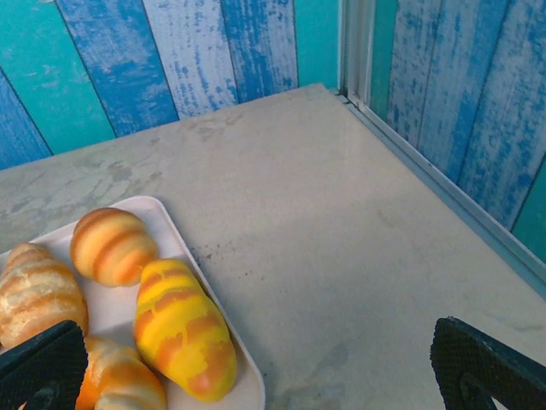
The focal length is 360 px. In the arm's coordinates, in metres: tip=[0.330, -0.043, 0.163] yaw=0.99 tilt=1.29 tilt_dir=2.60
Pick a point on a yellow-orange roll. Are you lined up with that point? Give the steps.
Yellow-orange roll: at (180, 329)
Going straight down, the gripper lands: below the image
Error right in the image ≈ -0.067 m
Error up in the image ≈ 0.072 m
Image right, in the arm's axes = (cos(yaw), sin(yaw)) = (cos(0.99), sin(0.99)) = (0.549, 0.836)
Image up, in the arm's axes = (-sin(yaw), cos(yaw)) = (-0.836, 0.549)
Move = error right × image right + error up × image up = -0.067 × (0.549, 0.836) + 0.072 × (-0.836, 0.549) = (-0.097, -0.016) m
New position = tip + move = (0.330, -0.043) + (-0.097, -0.016) = (0.233, -0.059) m
Distance to move = √((-0.097)² + (-0.016)²) = 0.098 m
Lined up (within 0.02 m)? 0.098 ≥ 0.02, so no
